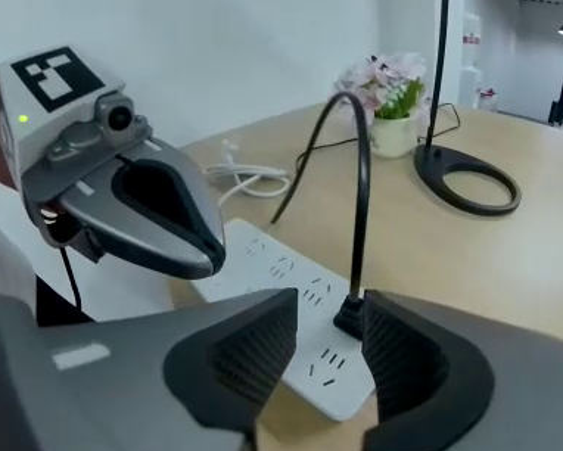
[request] Quick one: depth of the plug at <350, 316> in centimeters? Round it.
[reply] 16 centimetres
[request] 50 centimetres — is point <366, 248> closer than that to the camera? Answer yes or no.
[reply] yes
[request] Guess how far point <410, 84> is from the lens. Measure in centimeters. Round it.
[reply] 28 centimetres
[request] What's the straight distance from point <336, 149> over to the plug at <350, 316> in centimeters? Round it.
[reply] 40 centimetres
